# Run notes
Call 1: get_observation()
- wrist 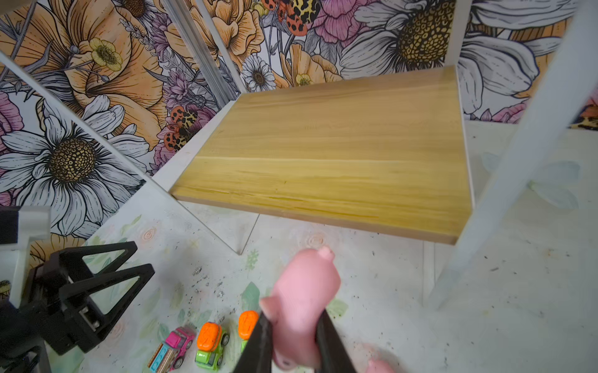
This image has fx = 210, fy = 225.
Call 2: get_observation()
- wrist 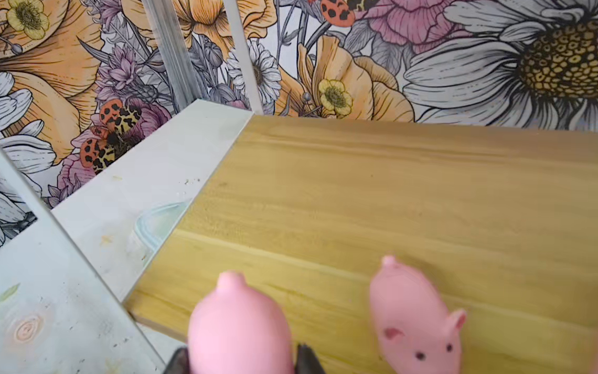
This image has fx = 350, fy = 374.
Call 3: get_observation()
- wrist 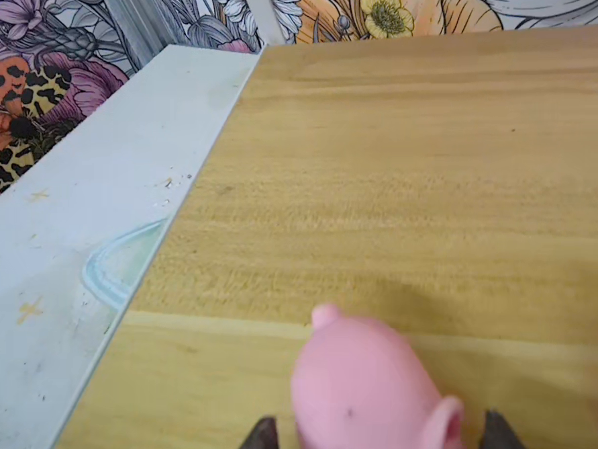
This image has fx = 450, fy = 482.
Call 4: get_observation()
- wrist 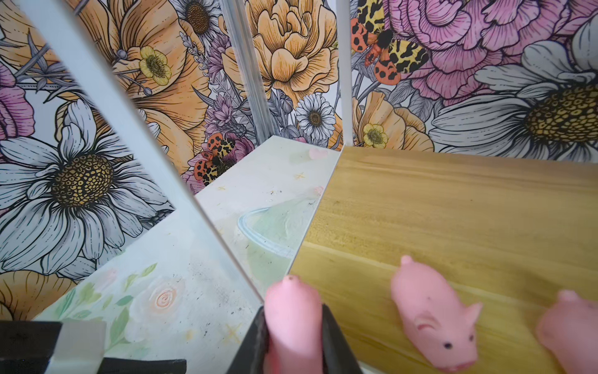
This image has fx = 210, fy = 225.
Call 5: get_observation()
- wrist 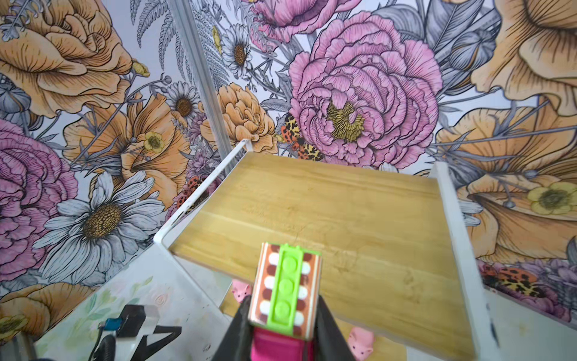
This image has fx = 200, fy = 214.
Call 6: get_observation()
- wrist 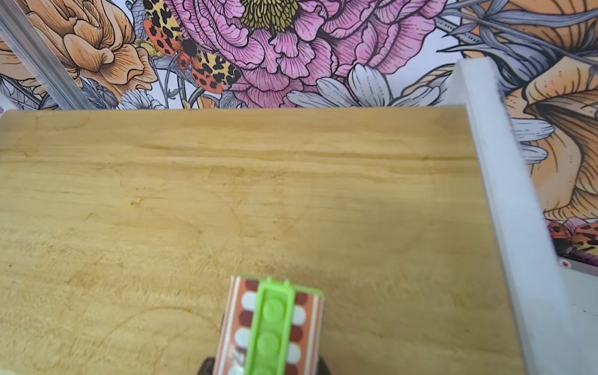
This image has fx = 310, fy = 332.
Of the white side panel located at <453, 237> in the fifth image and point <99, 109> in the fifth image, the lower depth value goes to the white side panel located at <453, 237> in the fifth image.
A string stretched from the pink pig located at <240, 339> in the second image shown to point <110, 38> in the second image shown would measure 67.1 centimetres.
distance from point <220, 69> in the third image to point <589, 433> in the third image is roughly 53.7 centimetres
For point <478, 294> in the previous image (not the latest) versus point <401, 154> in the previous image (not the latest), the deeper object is point <401, 154> in the previous image (not the latest).
